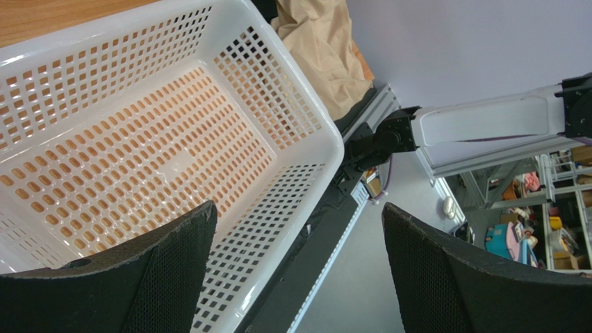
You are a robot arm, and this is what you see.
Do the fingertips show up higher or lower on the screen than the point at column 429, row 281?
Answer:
higher
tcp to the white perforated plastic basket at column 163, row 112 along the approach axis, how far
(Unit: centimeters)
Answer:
20.4
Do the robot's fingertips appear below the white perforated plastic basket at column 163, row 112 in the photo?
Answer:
yes
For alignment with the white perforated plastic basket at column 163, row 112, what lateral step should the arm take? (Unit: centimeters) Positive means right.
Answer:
-16.9
